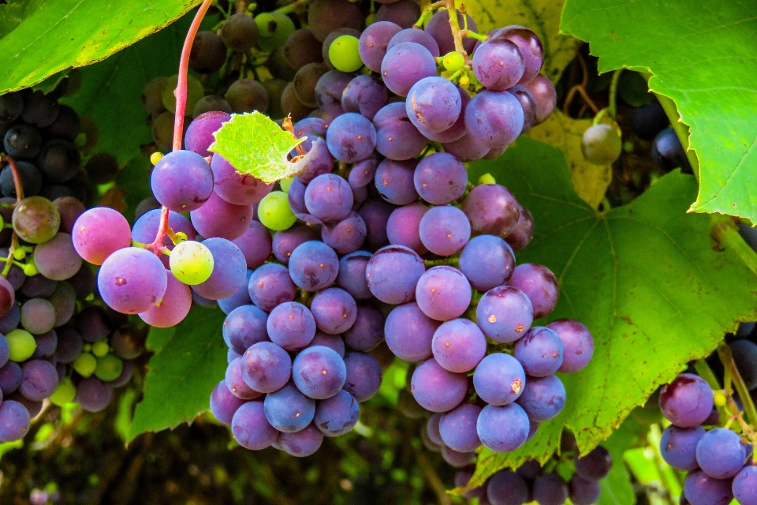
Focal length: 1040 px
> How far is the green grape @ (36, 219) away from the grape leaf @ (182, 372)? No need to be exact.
approx. 7 cm
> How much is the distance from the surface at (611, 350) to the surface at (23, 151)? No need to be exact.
approx. 18 cm
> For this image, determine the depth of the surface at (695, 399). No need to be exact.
approx. 28 cm
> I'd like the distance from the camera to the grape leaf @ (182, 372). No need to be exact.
approx. 32 cm
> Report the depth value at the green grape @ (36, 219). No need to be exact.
approx. 28 cm
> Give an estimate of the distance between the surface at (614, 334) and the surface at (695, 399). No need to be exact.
approx. 3 cm
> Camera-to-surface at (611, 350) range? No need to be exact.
approx. 29 cm
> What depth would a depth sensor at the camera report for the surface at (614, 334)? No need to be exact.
approx. 29 cm
